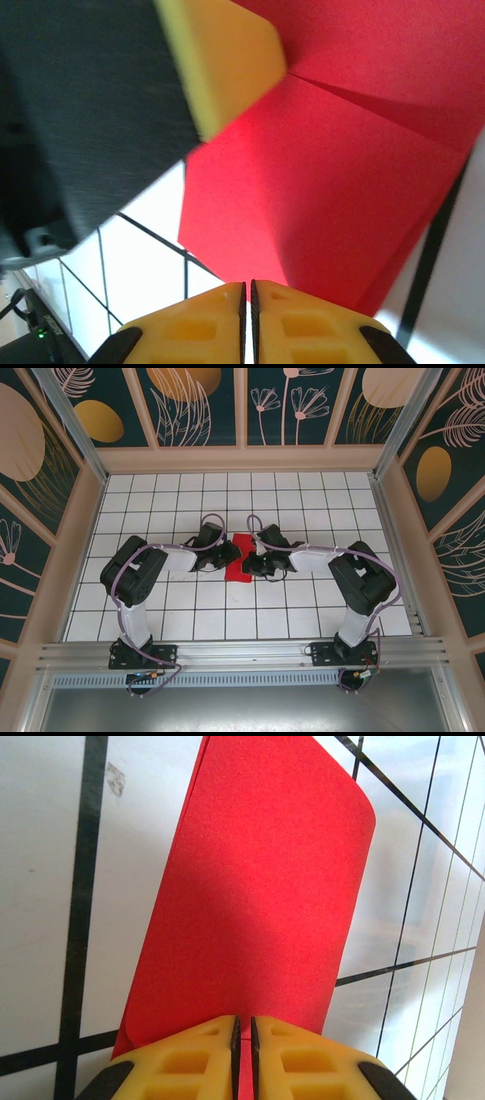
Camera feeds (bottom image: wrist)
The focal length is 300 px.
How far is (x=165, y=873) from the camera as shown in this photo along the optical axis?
7.0 centimetres

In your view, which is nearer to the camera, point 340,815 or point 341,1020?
point 340,815

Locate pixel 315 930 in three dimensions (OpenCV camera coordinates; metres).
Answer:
(0.030, 0.004, 0.119)

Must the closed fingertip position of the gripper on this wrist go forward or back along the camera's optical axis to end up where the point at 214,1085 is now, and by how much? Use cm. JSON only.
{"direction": "back", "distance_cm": 3.8}

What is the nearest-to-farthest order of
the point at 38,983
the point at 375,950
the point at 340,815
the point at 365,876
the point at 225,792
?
the point at 38,983, the point at 225,792, the point at 340,815, the point at 365,876, the point at 375,950

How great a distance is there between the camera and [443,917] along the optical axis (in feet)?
0.924

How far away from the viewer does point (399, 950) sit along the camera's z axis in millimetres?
204

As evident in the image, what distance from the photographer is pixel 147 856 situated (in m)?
0.067

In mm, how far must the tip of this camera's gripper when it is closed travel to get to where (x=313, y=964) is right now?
44

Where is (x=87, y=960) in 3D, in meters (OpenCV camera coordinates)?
(-0.032, 0.009, 0.062)

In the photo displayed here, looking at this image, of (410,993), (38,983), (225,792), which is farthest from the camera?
(410,993)

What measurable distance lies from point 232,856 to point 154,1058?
0.054 metres

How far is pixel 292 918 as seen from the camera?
106 mm

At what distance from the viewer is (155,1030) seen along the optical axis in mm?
75

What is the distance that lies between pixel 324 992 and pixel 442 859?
18.9 centimetres

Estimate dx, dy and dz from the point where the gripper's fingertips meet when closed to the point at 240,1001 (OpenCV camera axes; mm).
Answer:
(-2, -8, 1)

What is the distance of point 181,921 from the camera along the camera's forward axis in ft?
0.246

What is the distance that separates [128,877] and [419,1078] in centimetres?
40.0

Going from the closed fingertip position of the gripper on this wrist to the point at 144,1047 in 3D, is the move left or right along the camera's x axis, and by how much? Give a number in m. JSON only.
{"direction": "left", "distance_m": 0.024}

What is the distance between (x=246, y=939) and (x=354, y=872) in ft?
0.230

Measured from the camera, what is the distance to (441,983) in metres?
0.334

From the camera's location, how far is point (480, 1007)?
20.45 inches

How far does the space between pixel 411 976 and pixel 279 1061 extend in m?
0.217

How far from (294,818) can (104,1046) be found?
0.085 meters

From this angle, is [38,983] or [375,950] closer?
[38,983]

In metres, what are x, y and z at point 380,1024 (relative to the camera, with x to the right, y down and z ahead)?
(0.096, 0.072, 0.204)

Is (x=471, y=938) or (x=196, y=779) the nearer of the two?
(x=196, y=779)
